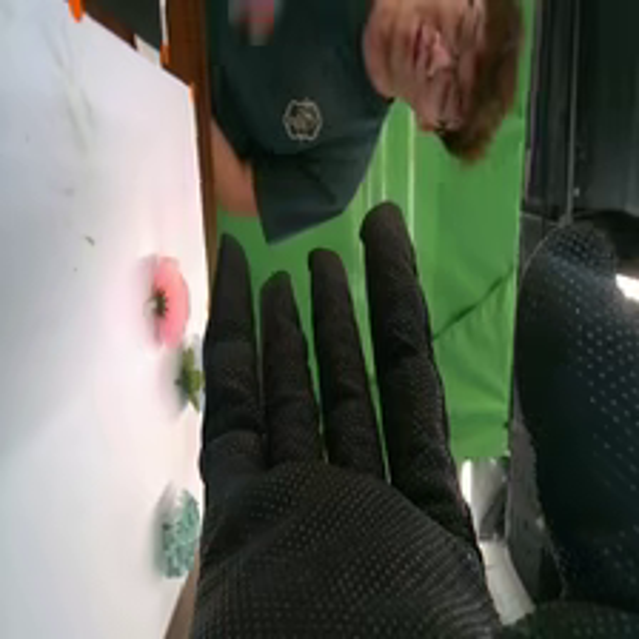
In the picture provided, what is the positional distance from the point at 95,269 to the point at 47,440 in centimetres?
7.1

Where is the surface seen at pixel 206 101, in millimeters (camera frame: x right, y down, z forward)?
(-158, -166, 438)

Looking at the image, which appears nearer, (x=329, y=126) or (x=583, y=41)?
(x=329, y=126)

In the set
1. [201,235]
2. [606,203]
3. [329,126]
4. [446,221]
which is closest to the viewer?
[201,235]

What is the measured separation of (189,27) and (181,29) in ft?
0.101

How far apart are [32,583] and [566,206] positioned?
2.887 meters

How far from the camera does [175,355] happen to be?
0.329 metres

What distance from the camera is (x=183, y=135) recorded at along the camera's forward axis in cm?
36.3

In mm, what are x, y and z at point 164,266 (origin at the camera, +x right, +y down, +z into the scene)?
(-141, -25, 286)

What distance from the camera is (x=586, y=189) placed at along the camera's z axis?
2.129 m

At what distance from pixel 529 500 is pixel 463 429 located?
1.771 metres

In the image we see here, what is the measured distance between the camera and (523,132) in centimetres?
135.2

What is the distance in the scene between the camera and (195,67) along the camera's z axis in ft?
1.323

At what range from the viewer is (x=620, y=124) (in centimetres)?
189.9

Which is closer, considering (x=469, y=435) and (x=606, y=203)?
(x=469, y=435)

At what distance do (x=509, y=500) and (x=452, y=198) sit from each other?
2.385 metres

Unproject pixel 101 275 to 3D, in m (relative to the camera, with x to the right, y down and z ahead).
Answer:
(-0.155, -0.017, 0.225)

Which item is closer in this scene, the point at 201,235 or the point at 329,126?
the point at 201,235

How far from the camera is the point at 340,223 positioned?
140.0cm

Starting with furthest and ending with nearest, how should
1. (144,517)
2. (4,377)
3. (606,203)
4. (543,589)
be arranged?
1. (543,589)
2. (606,203)
3. (144,517)
4. (4,377)

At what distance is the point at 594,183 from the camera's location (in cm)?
206.5

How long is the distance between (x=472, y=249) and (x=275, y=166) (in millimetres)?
1032

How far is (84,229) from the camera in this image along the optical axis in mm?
210
